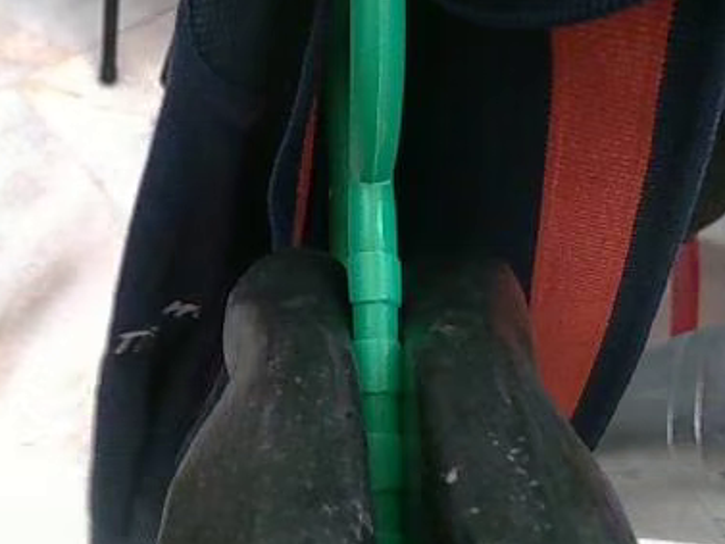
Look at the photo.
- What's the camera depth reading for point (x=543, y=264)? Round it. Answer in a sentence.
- The distance between the camera and point (x=543, y=264) comes out to 0.11 metres.
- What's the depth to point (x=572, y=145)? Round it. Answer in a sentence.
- Point (x=572, y=145) is at a depth of 0.10 metres.
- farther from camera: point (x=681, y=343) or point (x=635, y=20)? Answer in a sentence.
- Out of point (x=681, y=343) and point (x=635, y=20), the one further from the camera is point (x=681, y=343).
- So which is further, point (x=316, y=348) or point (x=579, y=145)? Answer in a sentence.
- As for point (x=316, y=348) and point (x=579, y=145), the farther away is point (x=579, y=145).
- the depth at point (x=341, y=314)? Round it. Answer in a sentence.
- The z-distance from the camera to point (x=341, y=314) is 0.08 metres.
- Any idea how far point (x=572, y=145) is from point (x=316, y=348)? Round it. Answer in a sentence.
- Point (x=572, y=145) and point (x=316, y=348) are 0.05 metres apart.
